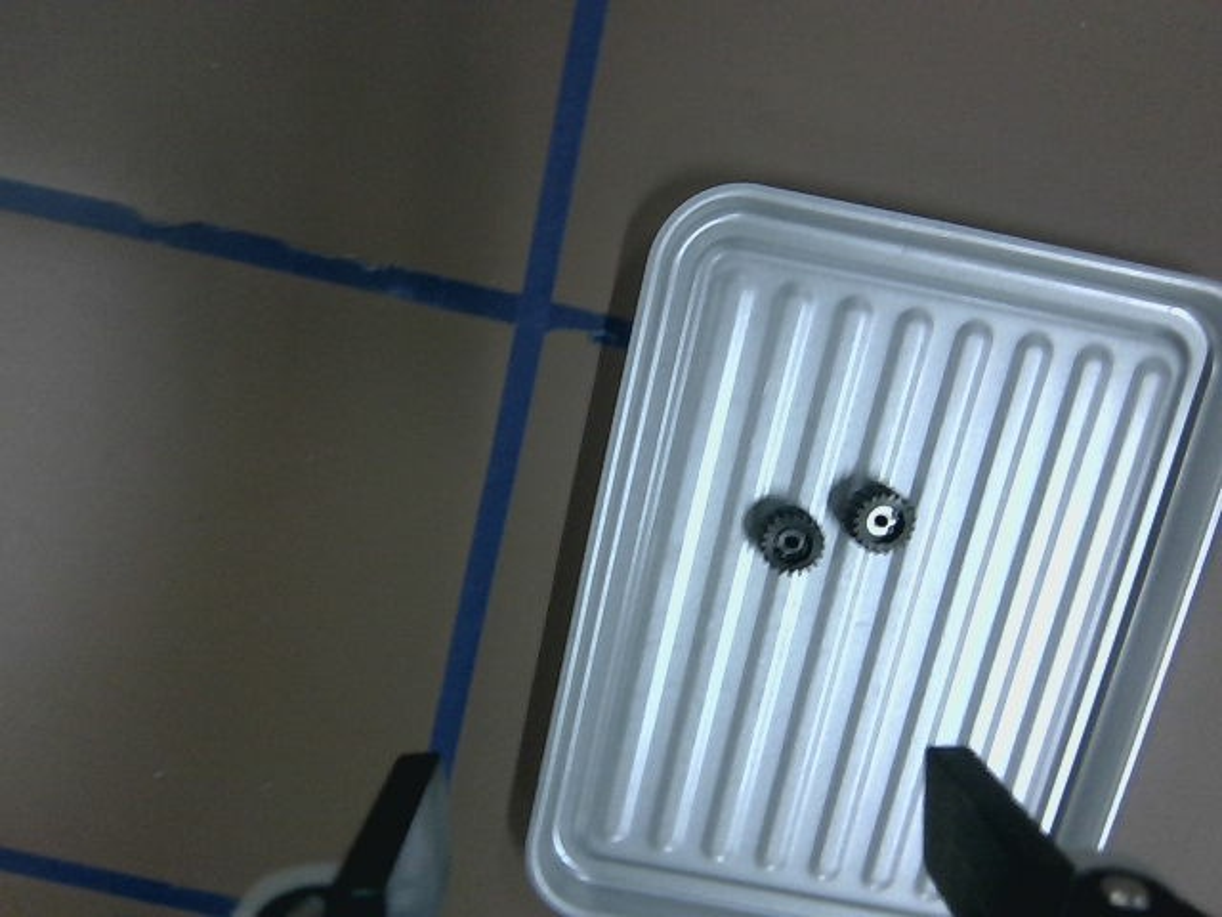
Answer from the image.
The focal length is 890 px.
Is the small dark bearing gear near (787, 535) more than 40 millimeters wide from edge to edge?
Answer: No.
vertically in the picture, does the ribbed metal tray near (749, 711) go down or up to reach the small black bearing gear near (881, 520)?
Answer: up
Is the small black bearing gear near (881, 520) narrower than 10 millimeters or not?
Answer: No.
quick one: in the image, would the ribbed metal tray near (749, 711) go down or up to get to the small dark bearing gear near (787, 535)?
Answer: up
